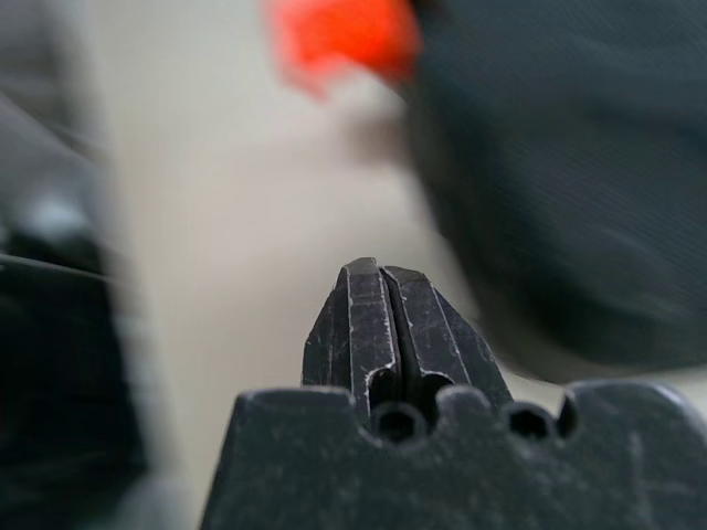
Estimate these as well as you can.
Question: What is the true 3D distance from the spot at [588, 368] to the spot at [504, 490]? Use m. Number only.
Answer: 0.089

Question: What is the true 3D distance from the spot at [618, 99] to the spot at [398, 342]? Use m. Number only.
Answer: 0.109

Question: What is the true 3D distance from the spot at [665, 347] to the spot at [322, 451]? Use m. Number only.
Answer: 0.106

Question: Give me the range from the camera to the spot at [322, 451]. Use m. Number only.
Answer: 0.053

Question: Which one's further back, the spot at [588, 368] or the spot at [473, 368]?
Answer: spot at [588, 368]

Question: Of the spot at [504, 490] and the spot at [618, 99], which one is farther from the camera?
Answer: spot at [618, 99]

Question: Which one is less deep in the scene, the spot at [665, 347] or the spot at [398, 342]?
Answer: spot at [398, 342]

